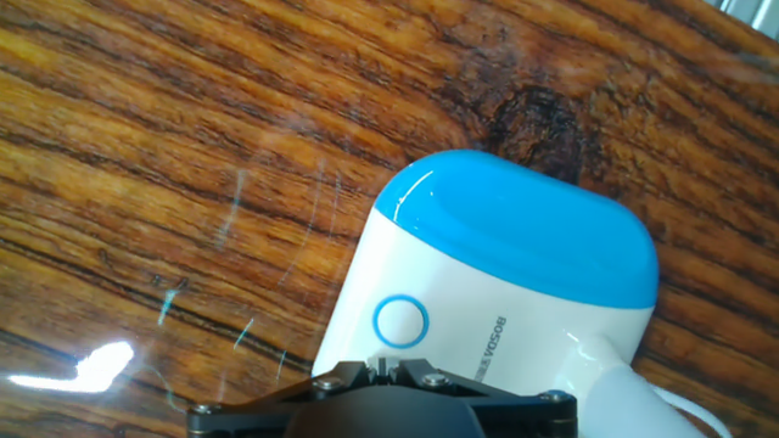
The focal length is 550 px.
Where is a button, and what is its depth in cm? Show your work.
Position in the image: (402, 323)
Edges: (373, 321), (427, 321)
Span in the image = 427 - 373 = 54 px
True span: about 2.6 cm
Depth = focal length * true span / span in the image = 550 * 2.6 / 54 = 26.5 cm
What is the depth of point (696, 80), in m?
0.288
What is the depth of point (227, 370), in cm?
28.3
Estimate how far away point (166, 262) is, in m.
0.268
